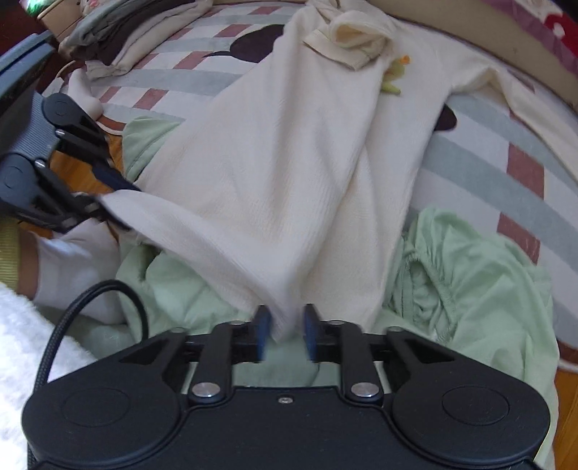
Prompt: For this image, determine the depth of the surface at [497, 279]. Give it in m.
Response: 0.158 m

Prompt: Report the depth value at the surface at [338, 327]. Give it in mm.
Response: 96 mm

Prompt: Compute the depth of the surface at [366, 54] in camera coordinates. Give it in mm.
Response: 303 mm

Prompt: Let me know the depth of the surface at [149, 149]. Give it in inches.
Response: 10.2 in

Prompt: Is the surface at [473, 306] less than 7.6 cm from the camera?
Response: no

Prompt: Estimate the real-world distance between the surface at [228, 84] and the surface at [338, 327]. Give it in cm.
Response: 40.6 cm

